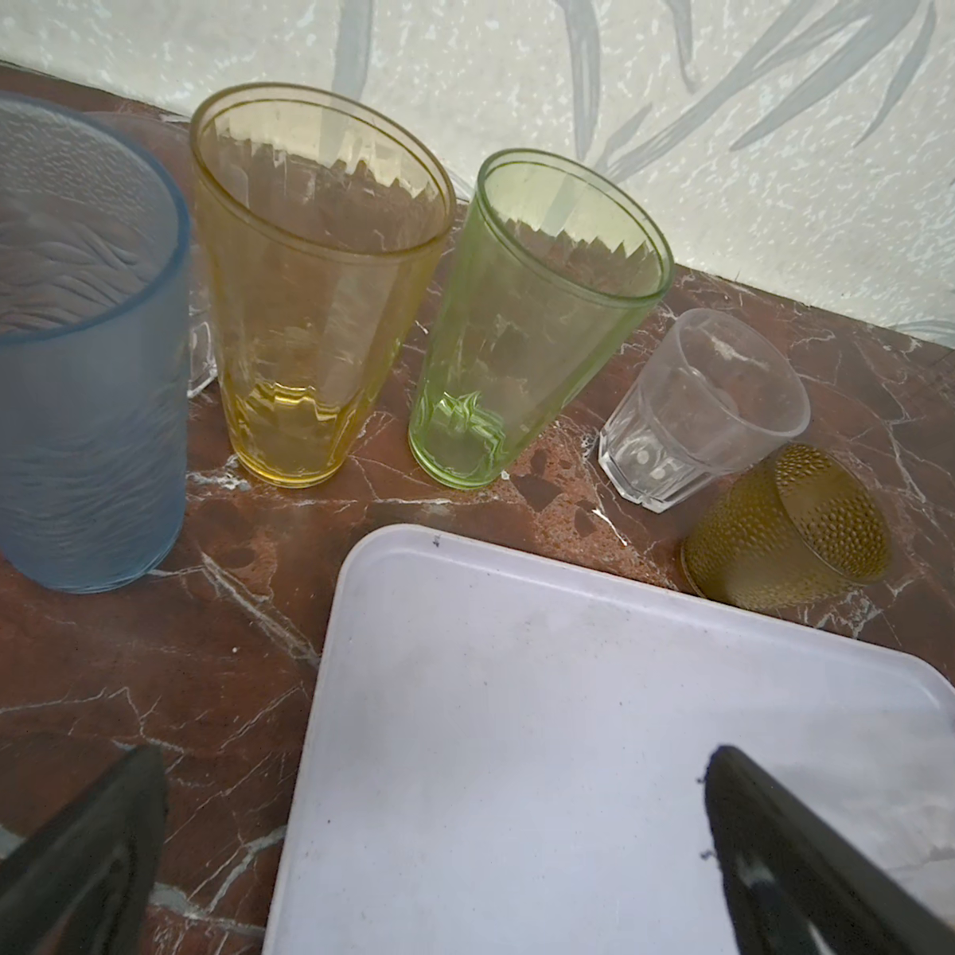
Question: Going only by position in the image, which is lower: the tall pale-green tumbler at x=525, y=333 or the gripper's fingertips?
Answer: The gripper's fingertips.

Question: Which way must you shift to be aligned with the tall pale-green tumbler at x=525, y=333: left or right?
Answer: Right.

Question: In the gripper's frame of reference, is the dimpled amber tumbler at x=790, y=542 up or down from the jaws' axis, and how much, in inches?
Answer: Down 2.1in.

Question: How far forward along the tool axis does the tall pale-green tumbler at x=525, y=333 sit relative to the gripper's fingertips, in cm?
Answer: Roughly 14.0cm.

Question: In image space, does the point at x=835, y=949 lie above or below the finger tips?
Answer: Below.

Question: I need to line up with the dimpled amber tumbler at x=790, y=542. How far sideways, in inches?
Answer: Right 6.5in.

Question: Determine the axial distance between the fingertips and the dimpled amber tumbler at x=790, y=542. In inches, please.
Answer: Roughly 5.9in.

